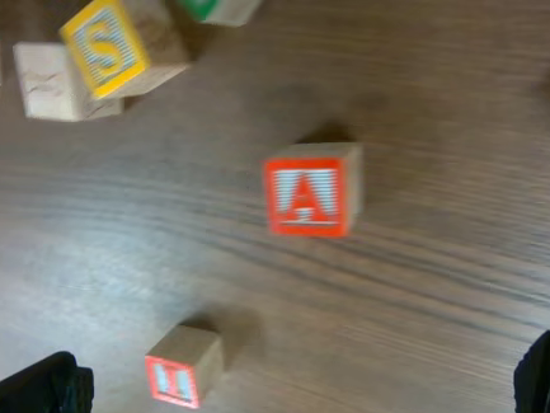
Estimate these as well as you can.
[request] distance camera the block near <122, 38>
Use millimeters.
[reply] About 156 mm
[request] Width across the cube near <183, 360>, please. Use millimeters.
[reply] About 42 mm
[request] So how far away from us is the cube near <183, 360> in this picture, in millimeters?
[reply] About 214 mm
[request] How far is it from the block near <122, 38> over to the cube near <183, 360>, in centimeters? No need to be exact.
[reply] About 15 cm
